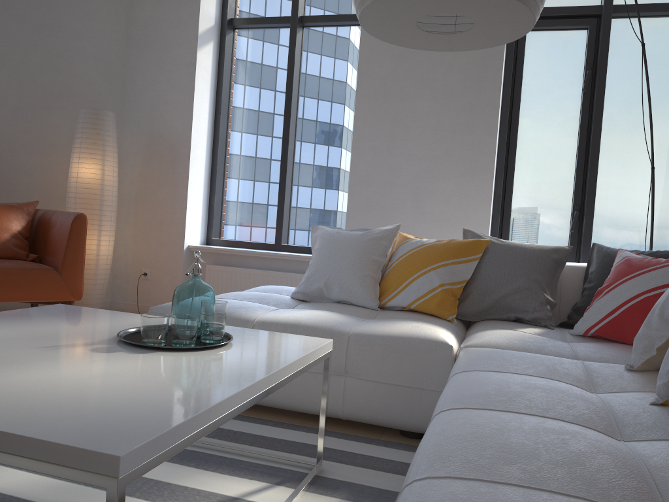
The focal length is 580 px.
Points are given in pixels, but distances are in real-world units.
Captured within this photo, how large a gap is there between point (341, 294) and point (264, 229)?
2.08m

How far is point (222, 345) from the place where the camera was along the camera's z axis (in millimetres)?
1675

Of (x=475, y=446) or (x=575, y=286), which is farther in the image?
(x=575, y=286)

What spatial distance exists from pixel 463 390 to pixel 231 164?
3825mm

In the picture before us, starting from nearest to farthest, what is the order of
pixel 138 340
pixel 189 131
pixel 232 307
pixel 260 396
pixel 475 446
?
pixel 475 446 < pixel 260 396 < pixel 138 340 < pixel 232 307 < pixel 189 131

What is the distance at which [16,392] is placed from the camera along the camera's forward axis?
111 cm

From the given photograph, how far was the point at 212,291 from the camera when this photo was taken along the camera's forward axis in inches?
69.8

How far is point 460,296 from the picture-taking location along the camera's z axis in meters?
2.81

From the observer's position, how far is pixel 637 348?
181cm

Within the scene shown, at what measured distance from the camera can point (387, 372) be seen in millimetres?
2220

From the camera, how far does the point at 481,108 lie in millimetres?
3897

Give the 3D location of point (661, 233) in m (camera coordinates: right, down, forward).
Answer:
(2.26, -0.12, 4.01)

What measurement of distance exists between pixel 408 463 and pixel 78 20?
4.20 m

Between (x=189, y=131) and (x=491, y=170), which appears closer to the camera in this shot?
(x=491, y=170)

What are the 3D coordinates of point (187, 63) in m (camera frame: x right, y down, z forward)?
(-1.15, -1.47, 4.52)

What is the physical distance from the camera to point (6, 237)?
3.52 meters

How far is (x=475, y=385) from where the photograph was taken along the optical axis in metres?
1.51

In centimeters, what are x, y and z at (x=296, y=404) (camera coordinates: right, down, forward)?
(-15, 62, 234)

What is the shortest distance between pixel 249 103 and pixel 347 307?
8.80 ft

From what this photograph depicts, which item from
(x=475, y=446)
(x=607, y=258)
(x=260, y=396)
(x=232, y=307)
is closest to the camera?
(x=475, y=446)

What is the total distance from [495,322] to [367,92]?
6.96 feet

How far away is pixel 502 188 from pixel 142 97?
9.51ft
